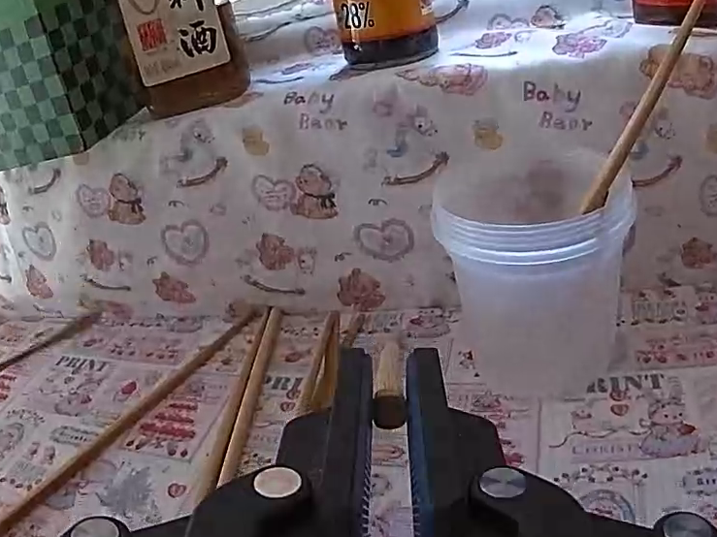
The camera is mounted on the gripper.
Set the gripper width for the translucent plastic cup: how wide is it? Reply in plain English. The estimated width of the translucent plastic cup is 7.6 cm.
